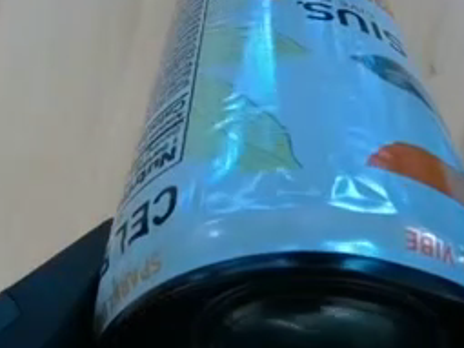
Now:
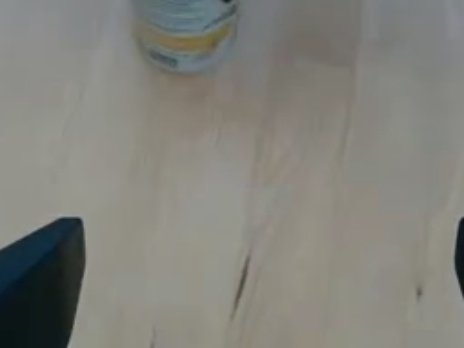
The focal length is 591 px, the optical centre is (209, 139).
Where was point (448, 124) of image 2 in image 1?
hidden
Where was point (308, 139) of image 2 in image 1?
hidden
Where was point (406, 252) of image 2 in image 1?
hidden
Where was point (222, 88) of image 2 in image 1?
hidden
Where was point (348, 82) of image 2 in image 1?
hidden
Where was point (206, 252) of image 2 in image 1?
hidden
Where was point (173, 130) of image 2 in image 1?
hidden
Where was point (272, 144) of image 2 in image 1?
hidden
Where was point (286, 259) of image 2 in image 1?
hidden
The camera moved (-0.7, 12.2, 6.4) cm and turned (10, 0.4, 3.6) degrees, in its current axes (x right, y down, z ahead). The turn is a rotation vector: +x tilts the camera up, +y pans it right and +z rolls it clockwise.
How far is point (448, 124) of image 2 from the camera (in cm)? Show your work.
Match in image 1: hidden, so can't triangulate
Depth by eye ≈ 31.7 cm
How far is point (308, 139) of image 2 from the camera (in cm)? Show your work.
Match in image 1: hidden, so can't triangulate
Depth by eye ≈ 31.1 cm
